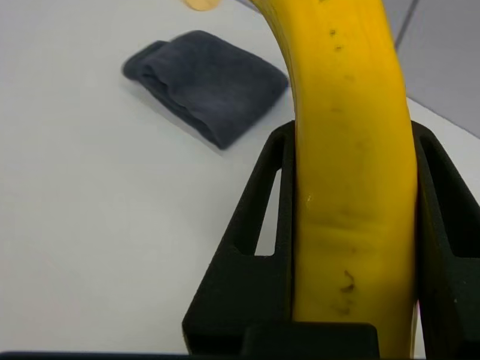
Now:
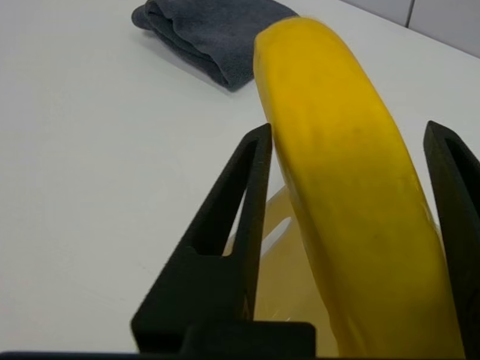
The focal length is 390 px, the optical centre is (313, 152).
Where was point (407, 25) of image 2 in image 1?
hidden
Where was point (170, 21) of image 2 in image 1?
[164, 85]
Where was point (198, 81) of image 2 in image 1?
[189, 136]
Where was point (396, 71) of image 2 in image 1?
hidden
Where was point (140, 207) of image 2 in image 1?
[145, 273]
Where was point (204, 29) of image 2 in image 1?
[197, 94]
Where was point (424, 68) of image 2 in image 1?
hidden
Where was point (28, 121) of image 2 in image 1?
[25, 180]
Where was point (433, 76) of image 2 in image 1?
hidden
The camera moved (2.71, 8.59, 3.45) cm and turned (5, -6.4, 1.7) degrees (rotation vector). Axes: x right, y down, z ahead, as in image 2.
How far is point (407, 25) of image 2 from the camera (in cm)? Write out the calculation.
In image 1: hidden, so can't triangulate
Depth: about 41.2 cm
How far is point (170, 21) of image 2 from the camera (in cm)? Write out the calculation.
In image 1: (164, 85)
Lens distortion: small
Without the rotation = (164, 85) rotated by (-5, 6.4, -1.7) degrees = (212, 125)
Shift in y = 125 - 21 = 104 px
Pixels from centre = 125 - 152 = -27 px
Depth = (focal length * move down - pixels from centre * move ahead) / shift = (390 * 8.59 - (-27) * 3.45) / 104 = (3350.1 - (-93.15)) / 104 = 3443.25 / 104 = 33.1 cm
